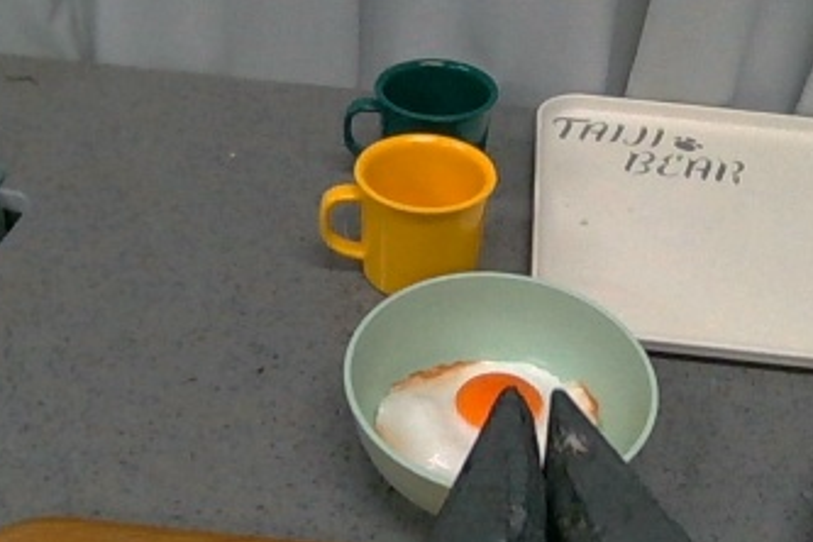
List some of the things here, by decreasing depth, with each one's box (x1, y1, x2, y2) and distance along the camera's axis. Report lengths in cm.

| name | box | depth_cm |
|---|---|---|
| dark green mug | [344, 59, 498, 154] | 63.7 |
| yellow mug | [317, 132, 498, 293] | 56.4 |
| green bowl | [344, 271, 659, 513] | 47.7 |
| fried egg | [376, 361, 598, 476] | 43.8 |

